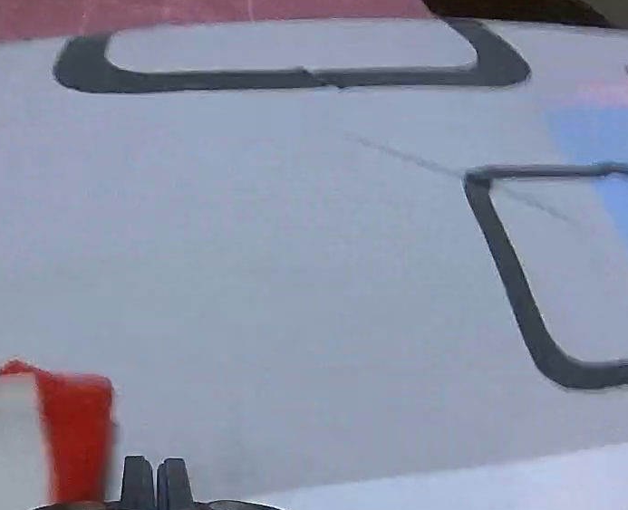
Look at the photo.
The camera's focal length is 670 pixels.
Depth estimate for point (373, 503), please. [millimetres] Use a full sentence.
Looking through the camera, point (373, 503) is about 152 mm away.

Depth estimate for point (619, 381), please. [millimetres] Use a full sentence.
Looking through the camera, point (619, 381) is about 187 mm away.

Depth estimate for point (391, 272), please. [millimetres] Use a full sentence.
Looking through the camera, point (391, 272) is about 218 mm away.

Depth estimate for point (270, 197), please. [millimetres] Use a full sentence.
Looking through the camera, point (270, 197) is about 247 mm away.

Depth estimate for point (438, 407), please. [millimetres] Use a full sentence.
Looking through the camera, point (438, 407) is about 177 mm away.

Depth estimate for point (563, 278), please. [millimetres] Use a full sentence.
Looking through the camera, point (563, 278) is about 222 mm away.

